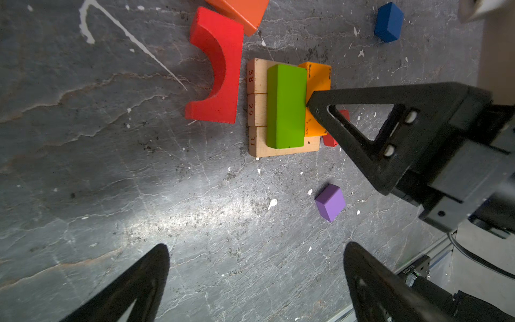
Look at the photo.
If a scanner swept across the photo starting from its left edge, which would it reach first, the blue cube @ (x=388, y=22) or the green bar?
the green bar
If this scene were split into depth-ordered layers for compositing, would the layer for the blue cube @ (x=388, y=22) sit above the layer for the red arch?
no
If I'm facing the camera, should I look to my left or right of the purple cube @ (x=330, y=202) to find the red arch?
right
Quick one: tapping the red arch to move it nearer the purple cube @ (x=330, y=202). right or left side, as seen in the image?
left
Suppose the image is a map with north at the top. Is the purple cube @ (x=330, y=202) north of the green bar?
no
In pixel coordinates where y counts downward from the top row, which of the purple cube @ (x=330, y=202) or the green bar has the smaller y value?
the green bar
